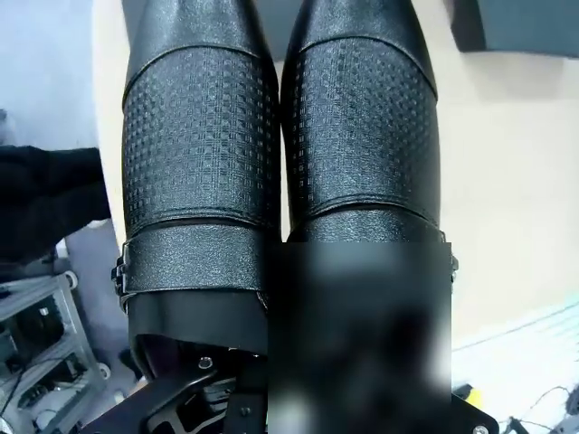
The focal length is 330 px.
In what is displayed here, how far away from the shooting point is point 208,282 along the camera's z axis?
0.336 feet

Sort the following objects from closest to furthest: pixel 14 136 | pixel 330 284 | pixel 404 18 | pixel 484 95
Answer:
pixel 330 284 → pixel 404 18 → pixel 484 95 → pixel 14 136

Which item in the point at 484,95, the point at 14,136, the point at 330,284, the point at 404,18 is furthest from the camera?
the point at 14,136

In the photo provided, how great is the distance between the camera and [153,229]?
0.109 m

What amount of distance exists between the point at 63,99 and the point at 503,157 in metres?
1.662

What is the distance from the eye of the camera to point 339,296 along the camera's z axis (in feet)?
0.310

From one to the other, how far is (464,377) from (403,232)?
0.623m

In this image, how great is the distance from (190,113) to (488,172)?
0.385 m

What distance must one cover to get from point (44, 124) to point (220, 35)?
1.652 metres

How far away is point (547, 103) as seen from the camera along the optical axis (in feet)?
1.135

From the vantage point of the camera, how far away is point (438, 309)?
9.8 cm

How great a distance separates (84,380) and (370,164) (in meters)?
1.655

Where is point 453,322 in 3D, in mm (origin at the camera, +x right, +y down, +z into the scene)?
(222, 136, 391)

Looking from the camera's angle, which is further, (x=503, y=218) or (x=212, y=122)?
(x=503, y=218)

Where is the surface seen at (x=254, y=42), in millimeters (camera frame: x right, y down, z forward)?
(-15, -76, 124)

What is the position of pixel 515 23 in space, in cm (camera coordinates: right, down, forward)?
(26.9, -23.6, 26.9)

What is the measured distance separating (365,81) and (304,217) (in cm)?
5.7

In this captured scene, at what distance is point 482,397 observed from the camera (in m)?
0.505

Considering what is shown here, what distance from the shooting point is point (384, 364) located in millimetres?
85

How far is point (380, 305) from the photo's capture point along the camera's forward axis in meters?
0.093

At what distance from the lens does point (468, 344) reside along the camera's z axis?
539 mm

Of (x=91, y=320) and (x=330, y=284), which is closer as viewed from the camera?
(x=330, y=284)

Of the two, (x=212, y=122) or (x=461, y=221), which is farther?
(x=461, y=221)
